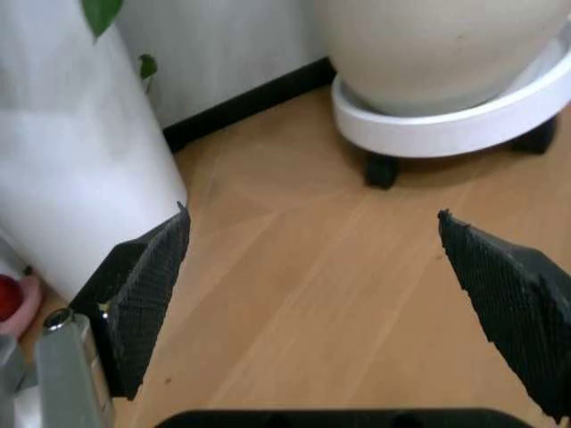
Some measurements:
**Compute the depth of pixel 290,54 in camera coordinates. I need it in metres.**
Roughly 0.864 m from the viewpoint.

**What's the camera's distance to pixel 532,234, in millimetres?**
Roughly 373 mm.

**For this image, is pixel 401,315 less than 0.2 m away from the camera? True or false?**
False

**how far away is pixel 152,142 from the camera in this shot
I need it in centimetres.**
Estimated at 57.8 cm.

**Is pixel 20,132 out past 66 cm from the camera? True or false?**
False

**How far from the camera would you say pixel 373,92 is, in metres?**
Depth: 0.473 m.

